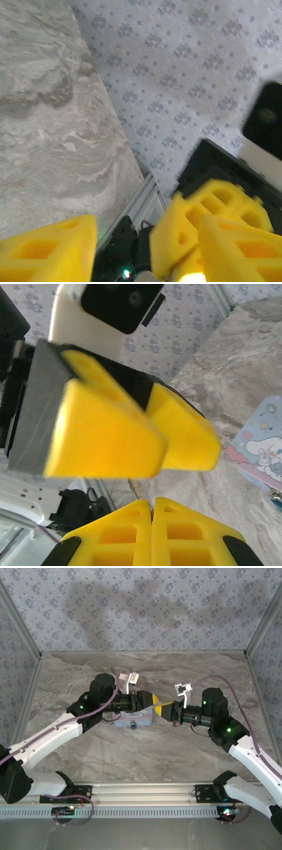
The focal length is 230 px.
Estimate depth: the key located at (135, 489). About 0.553 m from the camera.
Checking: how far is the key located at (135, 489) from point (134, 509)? My estimate is 0.488 m.
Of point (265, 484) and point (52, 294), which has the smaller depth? Should be point (265, 484).
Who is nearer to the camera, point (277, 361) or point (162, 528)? Point (162, 528).
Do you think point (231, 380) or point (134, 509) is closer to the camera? Point (134, 509).
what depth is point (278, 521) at The camera is 0.314 m from point (278, 521).
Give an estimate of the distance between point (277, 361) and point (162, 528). About 0.537 m apart.
